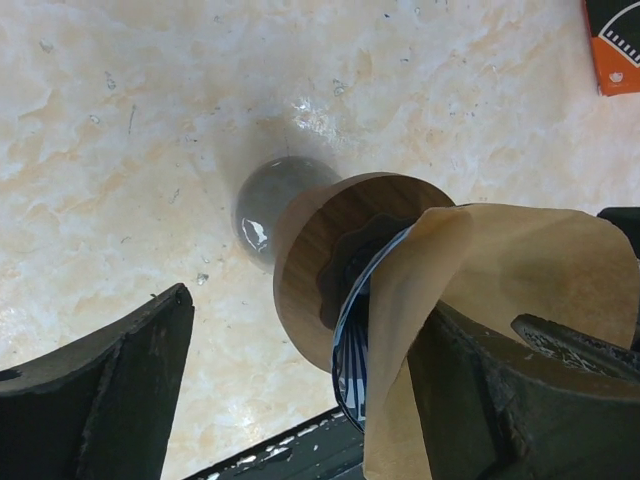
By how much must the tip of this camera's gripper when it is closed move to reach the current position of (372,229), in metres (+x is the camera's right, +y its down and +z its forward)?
(0.031, -0.024, 0.038)

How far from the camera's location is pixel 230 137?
29.8 centimetres

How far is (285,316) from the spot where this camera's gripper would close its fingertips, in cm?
4.5

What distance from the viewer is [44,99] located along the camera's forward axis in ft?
0.823

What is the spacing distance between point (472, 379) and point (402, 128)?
0.924ft

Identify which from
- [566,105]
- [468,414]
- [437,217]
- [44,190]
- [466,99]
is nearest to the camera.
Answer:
[468,414]

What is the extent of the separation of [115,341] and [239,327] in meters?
0.254

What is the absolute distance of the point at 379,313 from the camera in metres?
0.137

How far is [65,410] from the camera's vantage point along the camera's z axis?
0.065 metres

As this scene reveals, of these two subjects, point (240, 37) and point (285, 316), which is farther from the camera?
point (240, 37)

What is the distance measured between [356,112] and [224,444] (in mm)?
294

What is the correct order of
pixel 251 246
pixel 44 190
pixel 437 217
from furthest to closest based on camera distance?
pixel 251 246 > pixel 44 190 > pixel 437 217

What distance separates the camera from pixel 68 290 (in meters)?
0.285

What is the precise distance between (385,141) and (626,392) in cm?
29.7

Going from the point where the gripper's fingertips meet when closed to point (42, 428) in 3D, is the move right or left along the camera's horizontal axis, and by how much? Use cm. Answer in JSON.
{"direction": "left", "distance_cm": 3.1}

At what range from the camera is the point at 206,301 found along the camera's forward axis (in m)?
0.324

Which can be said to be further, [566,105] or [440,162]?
[566,105]

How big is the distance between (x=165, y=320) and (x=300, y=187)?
0.220 m

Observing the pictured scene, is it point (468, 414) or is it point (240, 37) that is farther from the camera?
point (240, 37)

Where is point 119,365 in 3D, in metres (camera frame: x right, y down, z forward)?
(-0.040, 0.025, 0.085)

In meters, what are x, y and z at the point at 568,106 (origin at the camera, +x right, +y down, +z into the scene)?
(0.224, -0.120, 0.399)

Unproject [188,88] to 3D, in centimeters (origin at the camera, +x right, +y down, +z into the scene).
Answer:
(-8.7, -10.0, 27.9)

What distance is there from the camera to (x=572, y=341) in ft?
0.459

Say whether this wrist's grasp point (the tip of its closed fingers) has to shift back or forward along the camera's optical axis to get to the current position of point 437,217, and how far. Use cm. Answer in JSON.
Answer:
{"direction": "back", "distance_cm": 2.2}

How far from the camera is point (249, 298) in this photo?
0.336 meters

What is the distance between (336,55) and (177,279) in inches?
7.81

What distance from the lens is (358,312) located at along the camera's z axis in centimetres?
14.6
